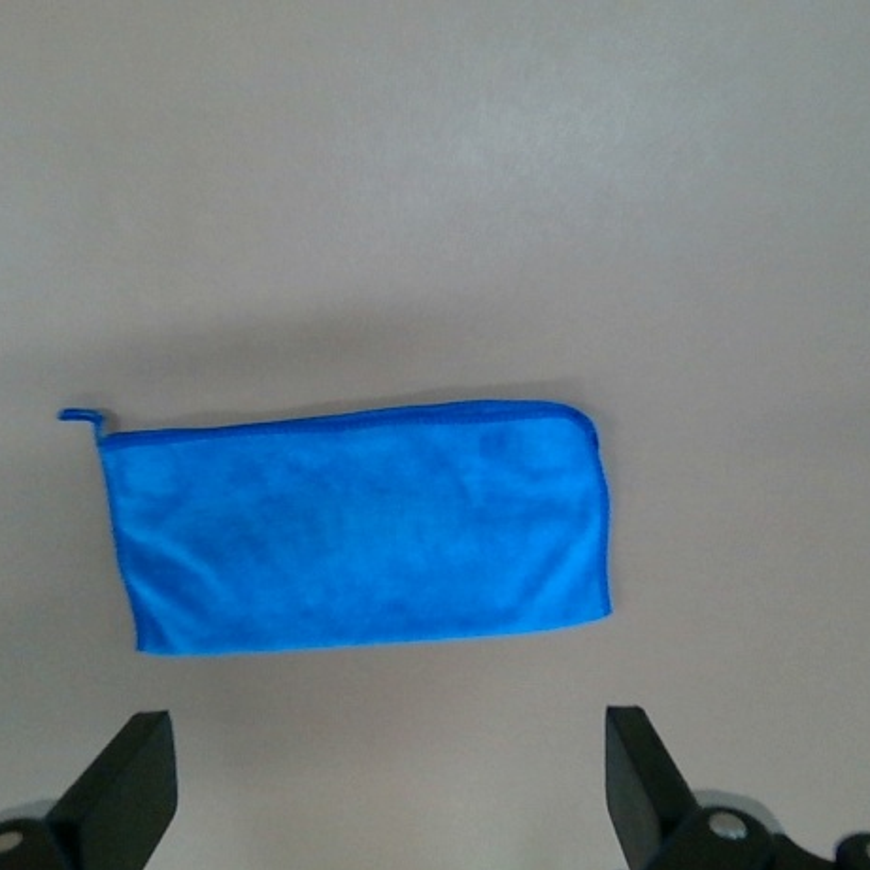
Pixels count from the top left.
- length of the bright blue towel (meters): 0.30
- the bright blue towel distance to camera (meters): 0.44
